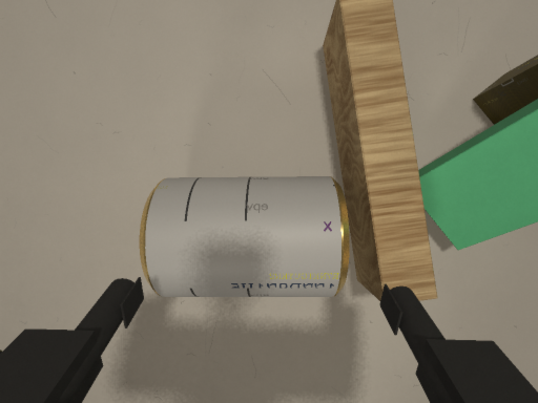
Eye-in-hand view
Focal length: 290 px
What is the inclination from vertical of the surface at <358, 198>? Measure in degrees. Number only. 0
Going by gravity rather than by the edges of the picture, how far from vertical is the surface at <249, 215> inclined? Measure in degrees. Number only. 68
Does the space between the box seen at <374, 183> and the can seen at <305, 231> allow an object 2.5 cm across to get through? no
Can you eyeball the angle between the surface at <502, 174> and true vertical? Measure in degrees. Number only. 48
